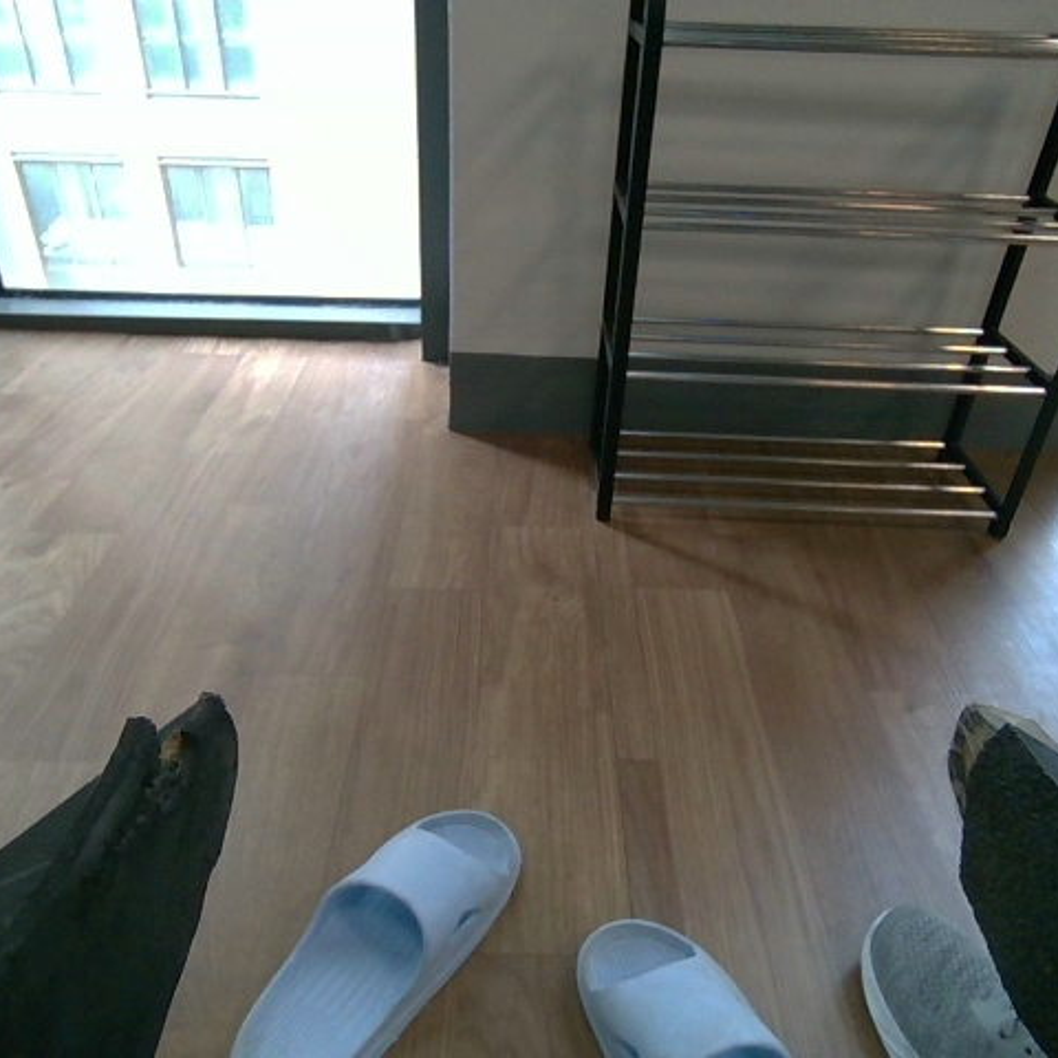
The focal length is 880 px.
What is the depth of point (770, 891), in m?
0.642
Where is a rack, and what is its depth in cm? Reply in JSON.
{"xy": [959, 364], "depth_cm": 114.3}
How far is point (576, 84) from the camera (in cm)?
100.7
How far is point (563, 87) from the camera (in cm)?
100.9
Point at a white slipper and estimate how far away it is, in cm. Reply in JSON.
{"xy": [391, 931], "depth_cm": 56.0}
